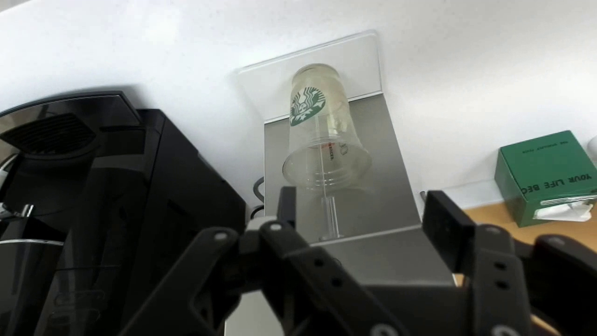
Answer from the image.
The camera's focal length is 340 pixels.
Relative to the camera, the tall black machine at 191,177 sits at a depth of 0.54 meters.
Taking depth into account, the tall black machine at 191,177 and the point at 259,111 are 0.16 meters apart.
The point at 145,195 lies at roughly 0.43 meters from the camera.
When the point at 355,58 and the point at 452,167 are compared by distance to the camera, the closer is the point at 355,58.
